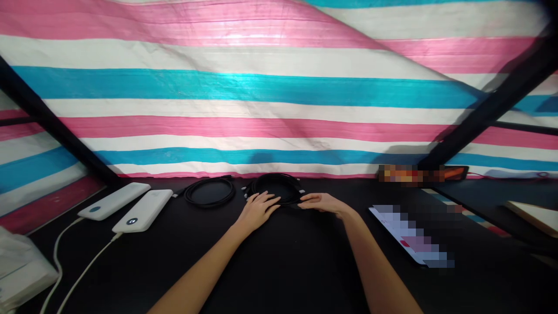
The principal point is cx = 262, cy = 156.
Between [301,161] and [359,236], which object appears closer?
[359,236]

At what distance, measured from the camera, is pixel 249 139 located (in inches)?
16.33

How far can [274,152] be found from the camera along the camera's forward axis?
1.469 ft

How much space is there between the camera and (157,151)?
0.452 meters

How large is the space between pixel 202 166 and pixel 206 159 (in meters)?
0.052

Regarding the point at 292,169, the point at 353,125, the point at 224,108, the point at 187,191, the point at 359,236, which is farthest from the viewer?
the point at 292,169

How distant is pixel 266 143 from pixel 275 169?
0.157m

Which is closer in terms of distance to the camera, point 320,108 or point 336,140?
point 320,108

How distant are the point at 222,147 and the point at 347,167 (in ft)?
1.487

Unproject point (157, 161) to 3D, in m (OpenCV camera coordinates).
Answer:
(-0.365, 0.022, 0.479)

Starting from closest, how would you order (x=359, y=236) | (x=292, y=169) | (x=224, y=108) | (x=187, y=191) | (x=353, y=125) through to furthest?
(x=359, y=236) < (x=224, y=108) < (x=353, y=125) < (x=187, y=191) < (x=292, y=169)

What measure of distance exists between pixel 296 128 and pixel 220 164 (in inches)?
11.91

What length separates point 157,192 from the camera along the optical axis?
416 millimetres

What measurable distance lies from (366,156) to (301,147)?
0.238m

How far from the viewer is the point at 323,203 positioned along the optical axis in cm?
34.8

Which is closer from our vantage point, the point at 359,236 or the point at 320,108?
the point at 359,236

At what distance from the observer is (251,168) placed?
1.651ft

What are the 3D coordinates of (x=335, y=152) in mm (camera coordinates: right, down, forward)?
(241, -16, 460)

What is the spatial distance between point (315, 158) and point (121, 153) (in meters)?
0.638

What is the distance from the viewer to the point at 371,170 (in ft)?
1.762

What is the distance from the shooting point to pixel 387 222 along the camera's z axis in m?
0.342

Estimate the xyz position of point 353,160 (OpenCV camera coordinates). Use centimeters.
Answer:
(31.7, 2.0, 48.2)

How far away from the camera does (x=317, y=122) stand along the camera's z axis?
15.80 inches
